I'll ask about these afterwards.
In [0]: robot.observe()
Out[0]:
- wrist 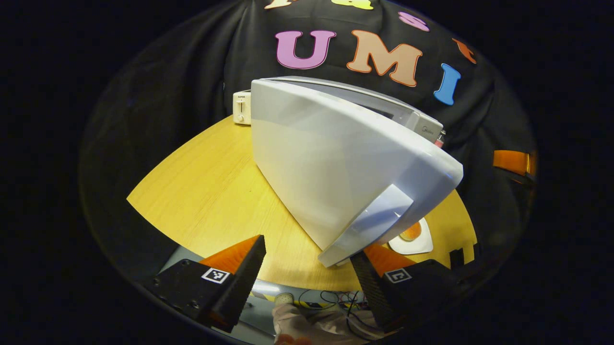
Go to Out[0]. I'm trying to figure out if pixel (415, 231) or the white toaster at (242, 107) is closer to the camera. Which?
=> Pixel (415, 231) is closest.
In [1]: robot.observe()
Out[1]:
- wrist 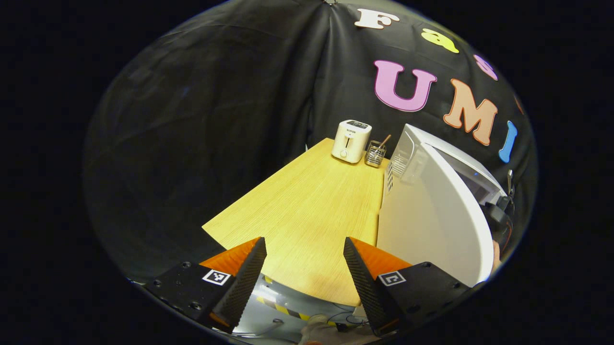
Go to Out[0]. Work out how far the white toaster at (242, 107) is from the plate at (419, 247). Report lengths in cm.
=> Looks like 78.4 centimetres.
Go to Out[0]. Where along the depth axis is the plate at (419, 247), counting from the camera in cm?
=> Somewhere near 24.2 centimetres.
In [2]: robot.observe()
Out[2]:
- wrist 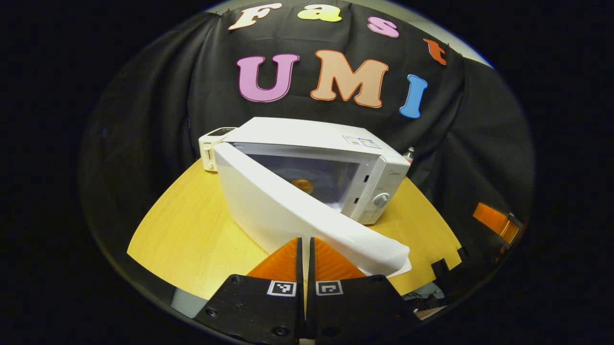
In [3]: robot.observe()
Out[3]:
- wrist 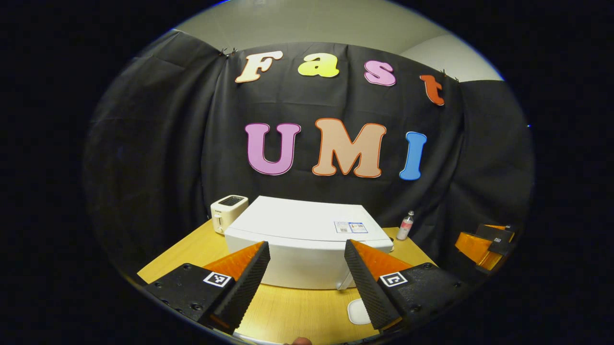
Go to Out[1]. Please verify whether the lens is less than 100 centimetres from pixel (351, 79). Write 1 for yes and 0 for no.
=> 1
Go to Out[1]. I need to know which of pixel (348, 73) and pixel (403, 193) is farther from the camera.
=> Looks like pixel (348, 73).
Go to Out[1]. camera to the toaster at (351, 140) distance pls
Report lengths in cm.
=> Maybe 56.7 centimetres.
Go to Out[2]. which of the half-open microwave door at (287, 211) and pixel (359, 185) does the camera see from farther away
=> It's pixel (359, 185).
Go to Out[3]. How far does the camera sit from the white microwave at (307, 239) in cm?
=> Maybe 30.7 centimetres.
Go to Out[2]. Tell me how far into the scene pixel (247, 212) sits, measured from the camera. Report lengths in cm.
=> Roughly 24.7 centimetres from the viewpoint.
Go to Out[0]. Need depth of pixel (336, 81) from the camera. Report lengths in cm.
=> Roughly 59.4 centimetres.
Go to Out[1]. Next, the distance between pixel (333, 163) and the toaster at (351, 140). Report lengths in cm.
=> Straight line: 12.9 centimetres.
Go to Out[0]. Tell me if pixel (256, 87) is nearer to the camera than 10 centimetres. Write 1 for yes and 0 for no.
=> 0
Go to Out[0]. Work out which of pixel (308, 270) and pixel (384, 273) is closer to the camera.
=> That's pixel (384, 273).
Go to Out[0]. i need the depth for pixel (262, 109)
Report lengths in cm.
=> About 22.8 centimetres.
